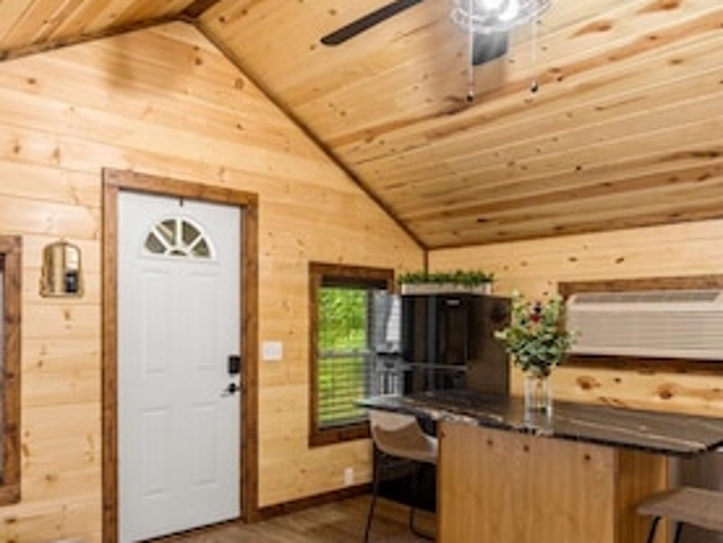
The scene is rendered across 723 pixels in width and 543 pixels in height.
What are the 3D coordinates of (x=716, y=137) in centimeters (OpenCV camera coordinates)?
(167, -64, 393)

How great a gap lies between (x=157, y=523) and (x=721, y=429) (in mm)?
2786

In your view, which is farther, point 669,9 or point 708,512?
point 669,9

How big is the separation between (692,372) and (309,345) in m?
2.30

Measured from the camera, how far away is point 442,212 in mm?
5112

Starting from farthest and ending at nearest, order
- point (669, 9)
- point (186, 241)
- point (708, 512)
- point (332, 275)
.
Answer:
1. point (332, 275)
2. point (186, 241)
3. point (669, 9)
4. point (708, 512)

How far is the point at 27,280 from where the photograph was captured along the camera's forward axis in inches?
120

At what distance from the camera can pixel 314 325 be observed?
4.59 m

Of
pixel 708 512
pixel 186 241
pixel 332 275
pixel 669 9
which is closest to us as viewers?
pixel 708 512

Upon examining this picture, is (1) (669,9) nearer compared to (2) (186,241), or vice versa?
(1) (669,9)

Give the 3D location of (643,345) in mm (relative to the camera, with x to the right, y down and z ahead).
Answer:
(1647, 503, 4618)

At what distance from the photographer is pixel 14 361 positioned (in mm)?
2945

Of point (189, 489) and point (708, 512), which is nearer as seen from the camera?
point (708, 512)

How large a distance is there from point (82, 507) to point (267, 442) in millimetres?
1362

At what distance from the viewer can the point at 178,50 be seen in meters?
3.90

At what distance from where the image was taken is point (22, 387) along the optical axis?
2.98m

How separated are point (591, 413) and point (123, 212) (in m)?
2.62

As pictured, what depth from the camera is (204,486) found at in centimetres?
383

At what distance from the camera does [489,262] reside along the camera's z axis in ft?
17.7

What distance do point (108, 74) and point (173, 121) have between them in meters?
0.48

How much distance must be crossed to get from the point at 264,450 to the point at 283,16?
2.66 meters

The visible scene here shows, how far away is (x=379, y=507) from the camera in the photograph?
4.68 meters

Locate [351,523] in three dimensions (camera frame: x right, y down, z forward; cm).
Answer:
(-10, 168, 423)
